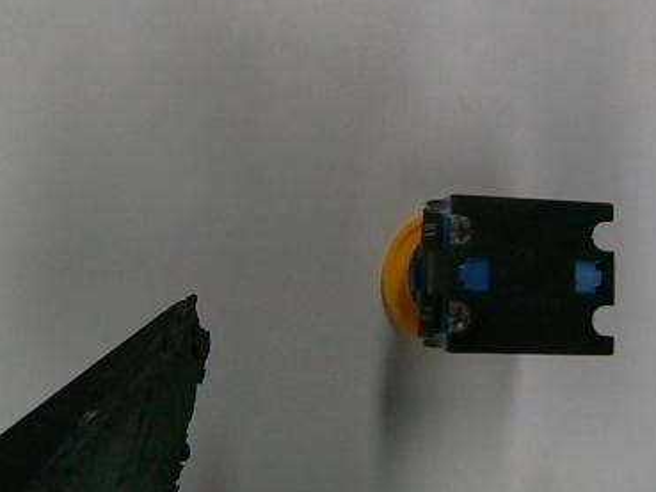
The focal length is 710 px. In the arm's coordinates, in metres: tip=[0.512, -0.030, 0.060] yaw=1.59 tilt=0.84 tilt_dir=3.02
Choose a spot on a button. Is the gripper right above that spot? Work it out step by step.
Button: pixel (523, 274)
Spot straight below the gripper: (446, 345)
Gap right in the picture ≈ 0.014 m
Gap up in the picture ≈ 0.014 m
Picture right, in the arm's axes = (cos(yaw), sin(yaw)) = (cos(1.59), sin(1.59)) = (-0.019, 1.000)
Picture up, in the arm's axes = (-sin(yaw), cos(yaw)) = (-1.000, -0.019)
Move = gap right * picture right + gap up * picture up = 0.014 * (-0.019, 1.000) + 0.014 * (-1.000, -0.019) = (-0.014, 0.014) m
New position = tip + move = (0.512, -0.030) + (-0.014, 0.014) = (0.498, -0.016) m
Length of the move = sqrt((-0.014)^2 + 0.014^2) = 0.01980 m
Lined up (within 0.02 m)? 0.01980 < 0.02, so yes
